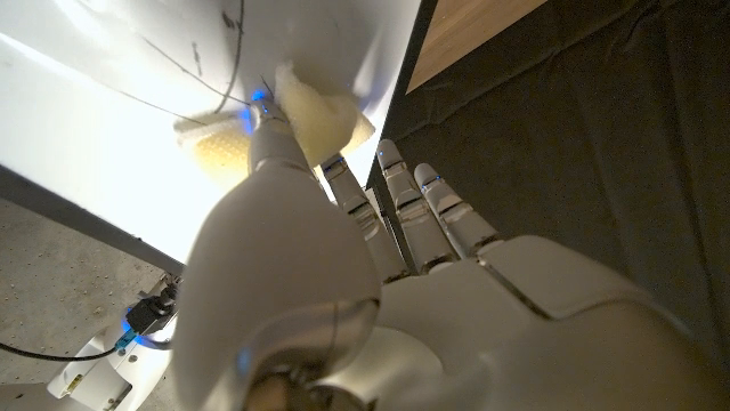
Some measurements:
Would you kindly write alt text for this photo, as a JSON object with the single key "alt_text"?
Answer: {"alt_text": "Close view of a pale robotic hand by a yellow sponge-like item on a marked white surface"}
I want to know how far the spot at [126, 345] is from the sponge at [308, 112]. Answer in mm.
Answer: 239
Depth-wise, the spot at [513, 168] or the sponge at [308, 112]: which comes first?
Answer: sponge at [308, 112]
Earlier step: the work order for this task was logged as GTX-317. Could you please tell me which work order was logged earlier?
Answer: The work order logged earlier was GTX-317.
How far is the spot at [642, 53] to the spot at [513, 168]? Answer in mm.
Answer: 222
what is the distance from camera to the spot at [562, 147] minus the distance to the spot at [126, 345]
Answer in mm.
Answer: 233
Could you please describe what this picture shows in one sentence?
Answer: A pale robotic hand reaches toward a soft, pale yellow sponge-like item on a shiny white surface with dark lines on it, with dark fabric off to the right.
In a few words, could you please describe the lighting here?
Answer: Uneven, with a bright glare on the left
